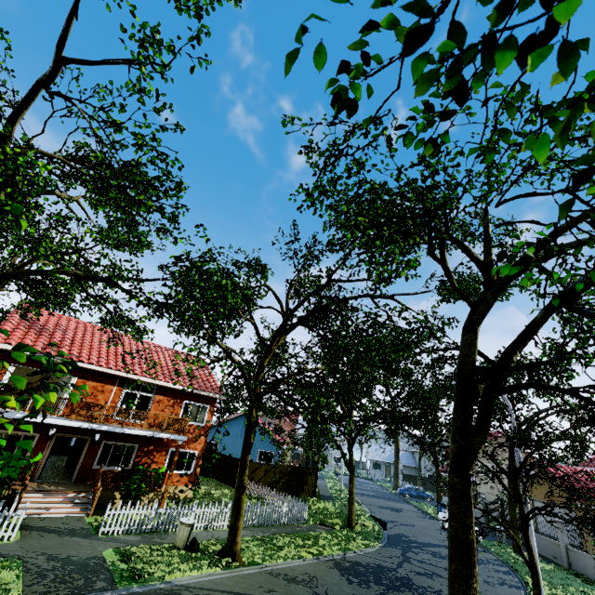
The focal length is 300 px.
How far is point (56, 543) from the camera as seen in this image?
1088 centimetres

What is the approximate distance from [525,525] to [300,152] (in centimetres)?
1308

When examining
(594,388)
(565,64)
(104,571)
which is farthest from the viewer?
(104,571)

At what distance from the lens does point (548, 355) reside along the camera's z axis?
8891mm

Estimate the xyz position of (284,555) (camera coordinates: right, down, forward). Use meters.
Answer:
(-0.57, 11.67, 13.45)

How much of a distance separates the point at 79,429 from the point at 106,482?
11.0ft

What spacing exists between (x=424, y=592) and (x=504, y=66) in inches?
694

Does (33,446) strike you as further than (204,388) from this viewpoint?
No

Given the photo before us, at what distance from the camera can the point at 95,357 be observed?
17953 millimetres

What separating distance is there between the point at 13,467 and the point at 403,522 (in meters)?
26.4

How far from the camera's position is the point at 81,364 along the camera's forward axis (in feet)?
55.1

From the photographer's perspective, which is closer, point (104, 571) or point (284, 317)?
point (104, 571)

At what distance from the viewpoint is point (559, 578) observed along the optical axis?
16406 mm

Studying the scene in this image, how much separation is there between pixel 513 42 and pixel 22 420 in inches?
84.8

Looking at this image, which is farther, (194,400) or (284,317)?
(194,400)

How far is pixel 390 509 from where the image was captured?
98.1ft

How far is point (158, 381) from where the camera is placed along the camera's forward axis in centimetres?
1931

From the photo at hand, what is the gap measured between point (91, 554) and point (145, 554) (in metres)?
1.78

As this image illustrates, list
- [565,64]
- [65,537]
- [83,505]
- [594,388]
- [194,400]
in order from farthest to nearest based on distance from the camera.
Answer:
[194,400] → [83,505] → [65,537] → [594,388] → [565,64]

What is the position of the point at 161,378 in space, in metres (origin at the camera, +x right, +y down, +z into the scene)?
(-8.89, 5.31, 19.42)

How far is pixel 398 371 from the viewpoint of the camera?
21.4m

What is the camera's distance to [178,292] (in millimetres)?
8164

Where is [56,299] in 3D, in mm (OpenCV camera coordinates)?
(-10111, 97, 12469)
